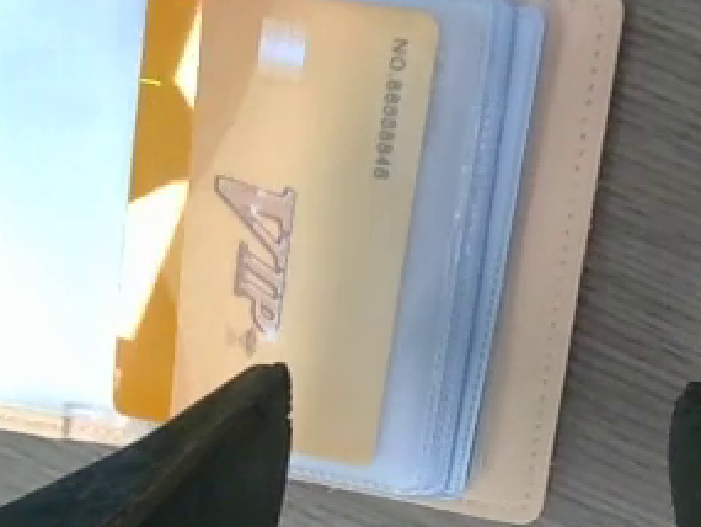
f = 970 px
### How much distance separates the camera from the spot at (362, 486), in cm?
It's roughly 19.4 cm from the lens.

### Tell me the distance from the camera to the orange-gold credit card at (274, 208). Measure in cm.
The depth is 18.3 cm.

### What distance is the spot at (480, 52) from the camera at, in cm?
Estimated at 16.9 cm.

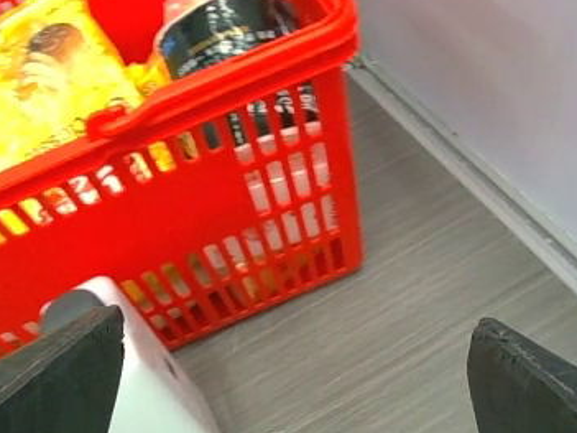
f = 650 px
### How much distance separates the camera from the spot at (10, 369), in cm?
It's roughly 10.5 cm from the lens.

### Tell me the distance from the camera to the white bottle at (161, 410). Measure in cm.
The depth is 36.3 cm.

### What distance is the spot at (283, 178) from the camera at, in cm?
Estimated at 42.6 cm.

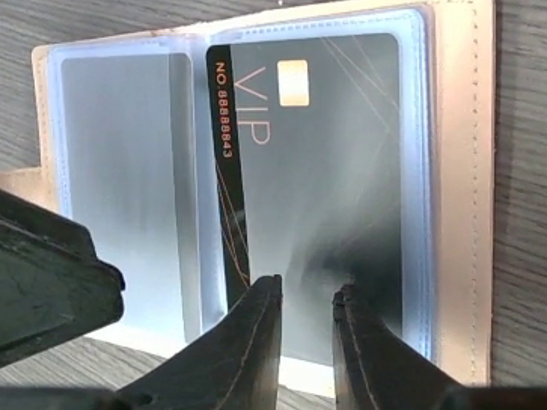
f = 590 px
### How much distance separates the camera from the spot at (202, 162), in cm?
It's roughly 16.5 cm from the lens.

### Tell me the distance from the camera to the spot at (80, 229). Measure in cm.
The depth is 17.5 cm.

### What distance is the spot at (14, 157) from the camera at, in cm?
Estimated at 23.4 cm.

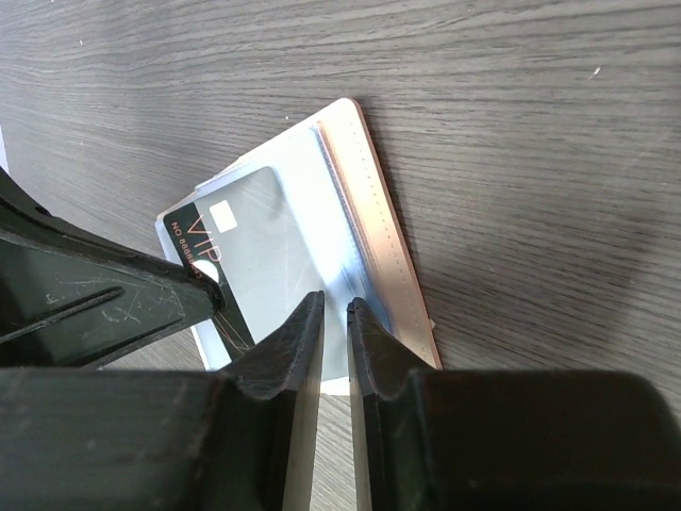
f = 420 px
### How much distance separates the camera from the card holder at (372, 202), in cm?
It's roughly 13.6 cm from the lens.

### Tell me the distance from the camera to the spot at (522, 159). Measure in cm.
The depth is 10.8 cm.

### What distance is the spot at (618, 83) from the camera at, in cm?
Estimated at 9.1 cm.

